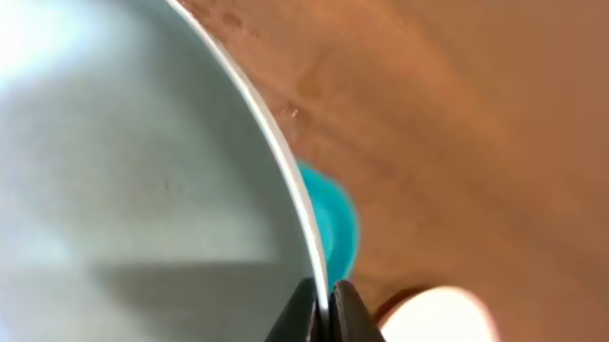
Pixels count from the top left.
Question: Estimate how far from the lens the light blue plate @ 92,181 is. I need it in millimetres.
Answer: About 120 mm

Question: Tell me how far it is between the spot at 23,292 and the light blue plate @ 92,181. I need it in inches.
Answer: About 1.7 in

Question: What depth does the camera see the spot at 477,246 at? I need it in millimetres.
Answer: About 426 mm

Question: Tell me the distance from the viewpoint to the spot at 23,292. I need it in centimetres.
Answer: About 12.9 cm

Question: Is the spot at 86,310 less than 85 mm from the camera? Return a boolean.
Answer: False

